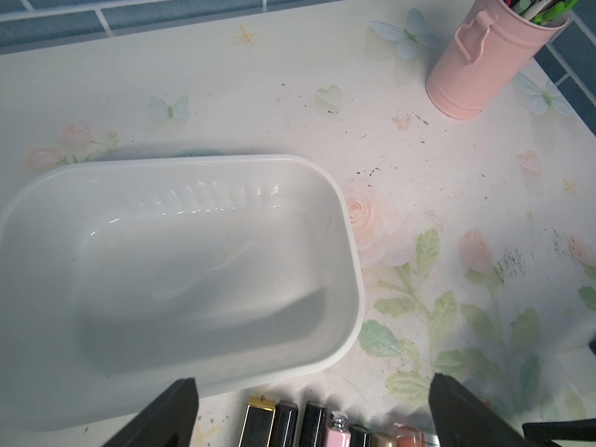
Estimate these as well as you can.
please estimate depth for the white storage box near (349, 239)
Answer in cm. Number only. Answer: 20.0
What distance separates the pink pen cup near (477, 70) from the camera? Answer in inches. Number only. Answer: 11.6
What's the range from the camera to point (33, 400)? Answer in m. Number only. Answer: 0.163
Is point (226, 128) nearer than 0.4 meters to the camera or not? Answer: yes
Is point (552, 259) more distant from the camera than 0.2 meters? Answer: yes
